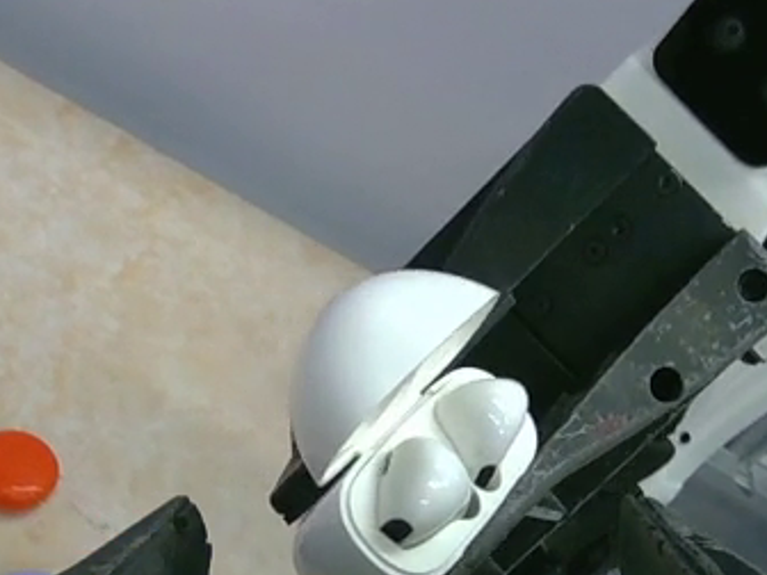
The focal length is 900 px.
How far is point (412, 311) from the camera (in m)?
0.13
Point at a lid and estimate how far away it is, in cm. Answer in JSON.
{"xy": [364, 345], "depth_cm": 12.2}
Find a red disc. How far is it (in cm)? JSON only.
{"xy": [12, 468], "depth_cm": 48.7}
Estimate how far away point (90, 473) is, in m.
0.53
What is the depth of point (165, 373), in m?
0.61
